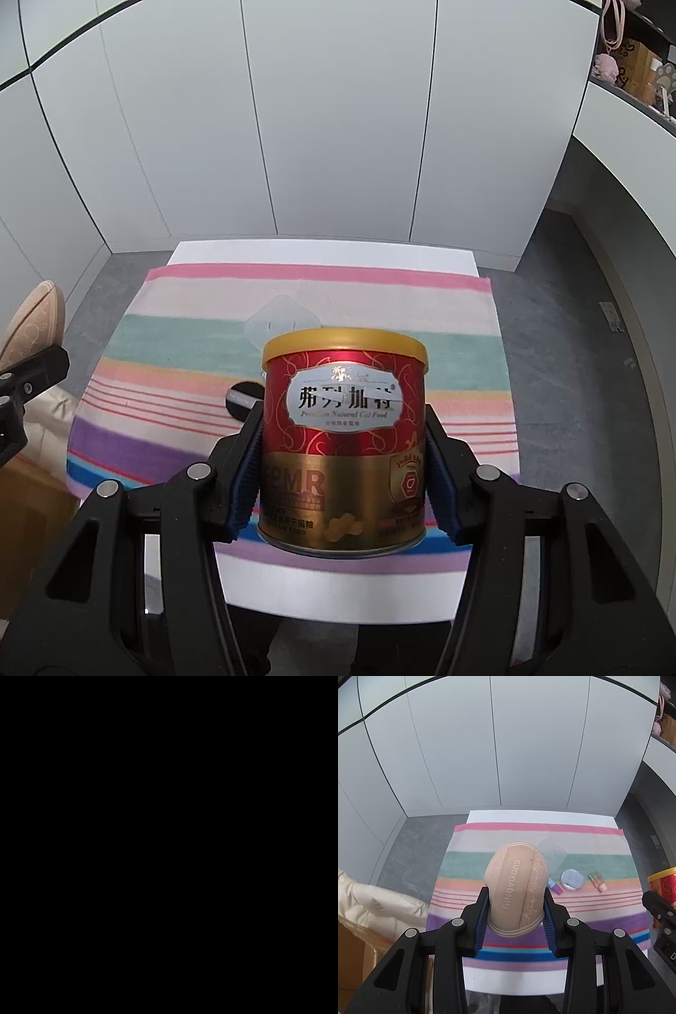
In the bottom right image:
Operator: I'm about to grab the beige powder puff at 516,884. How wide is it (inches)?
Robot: 1.6 inches
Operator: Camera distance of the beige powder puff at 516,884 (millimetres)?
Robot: 109 millimetres
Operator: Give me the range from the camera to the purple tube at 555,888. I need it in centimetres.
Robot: 36.9 centimetres
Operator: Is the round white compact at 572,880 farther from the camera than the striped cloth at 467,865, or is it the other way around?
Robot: The striped cloth
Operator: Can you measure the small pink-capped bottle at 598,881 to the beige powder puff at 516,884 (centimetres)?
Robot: 35.6 centimetres
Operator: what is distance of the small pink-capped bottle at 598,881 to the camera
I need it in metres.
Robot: 0.379 metres
